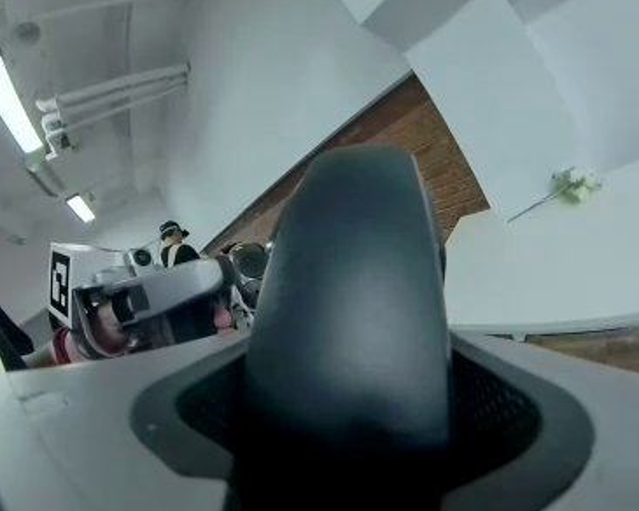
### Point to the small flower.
<569, 182>

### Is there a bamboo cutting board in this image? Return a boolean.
false

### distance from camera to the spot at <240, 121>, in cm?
177.5 cm

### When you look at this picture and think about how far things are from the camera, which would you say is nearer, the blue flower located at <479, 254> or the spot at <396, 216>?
blue flower not visible

